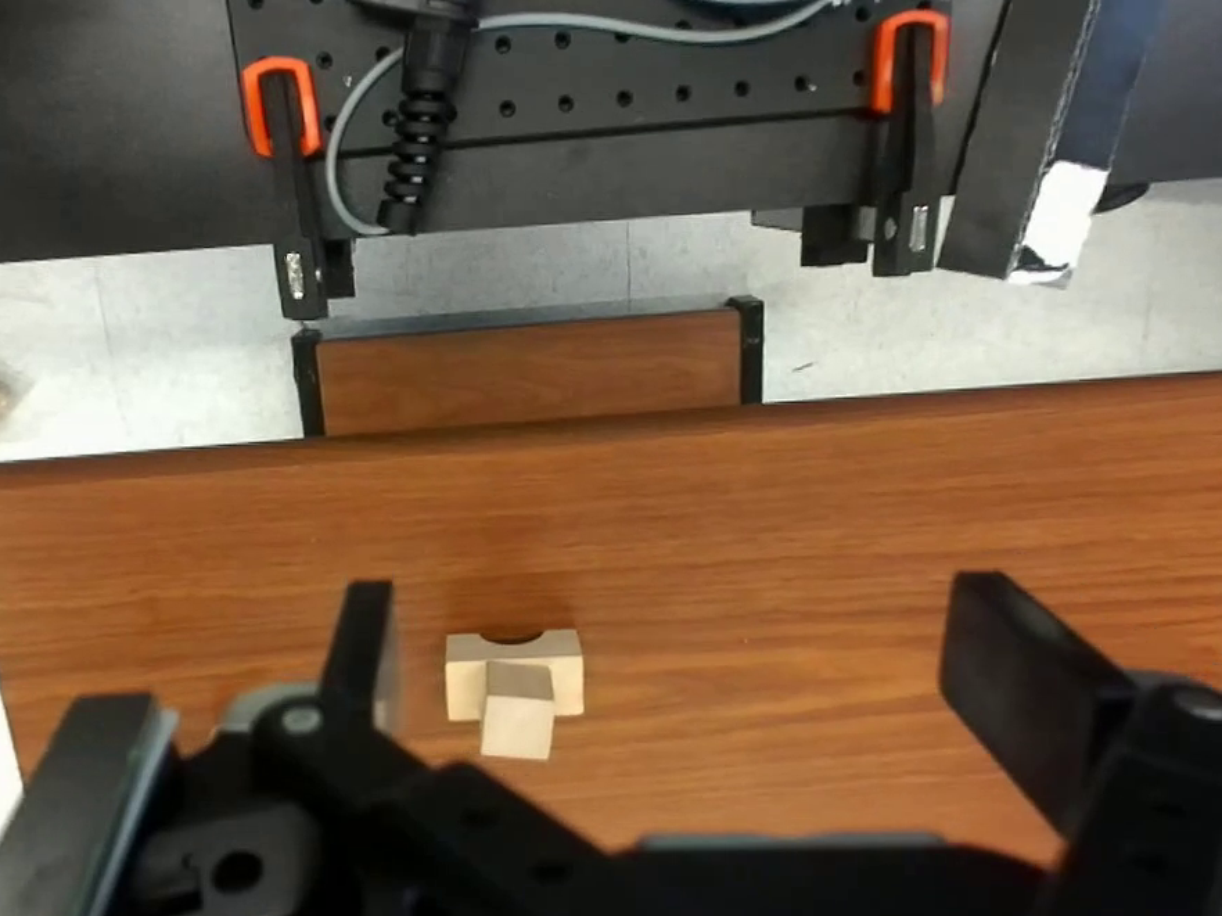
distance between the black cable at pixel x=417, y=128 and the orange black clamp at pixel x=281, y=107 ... 57 millimetres
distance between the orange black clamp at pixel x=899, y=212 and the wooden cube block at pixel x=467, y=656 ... 264 millimetres
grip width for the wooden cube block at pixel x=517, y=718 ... 30 millimetres
